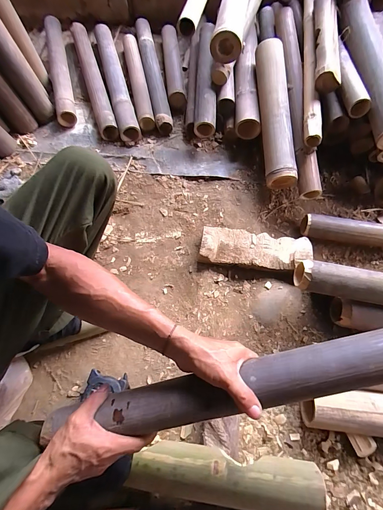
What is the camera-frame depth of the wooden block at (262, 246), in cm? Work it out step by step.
Opposite edges: (200, 243), (313, 256)
Physical size across the view ≈ 30.7 cm
Size in pixels = sqrt((313 - 200)^2 + (256 - 243)^2) = 114 px
Focal length ≈ 270 px
Depth = focal length * physical size / size in pixels = 270 * 30.7 / 114 = 72.7 cm
